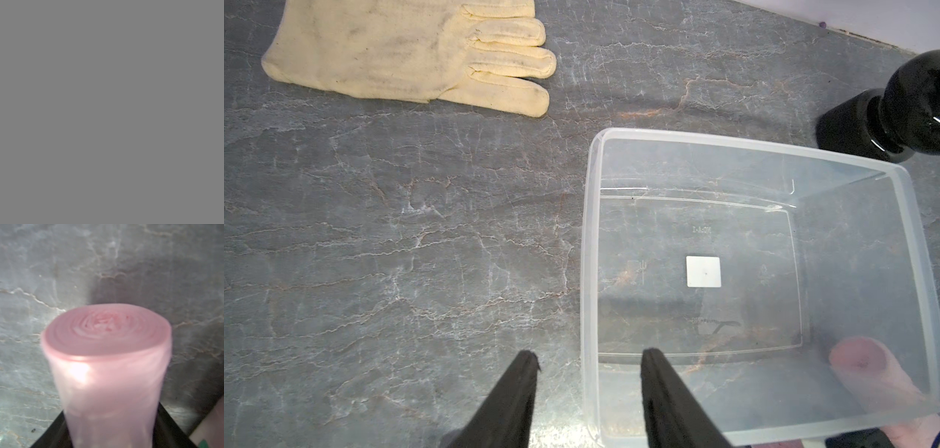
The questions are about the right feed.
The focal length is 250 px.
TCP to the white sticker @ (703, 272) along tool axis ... 15.7 cm
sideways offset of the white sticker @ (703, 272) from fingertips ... right by 13.0 cm
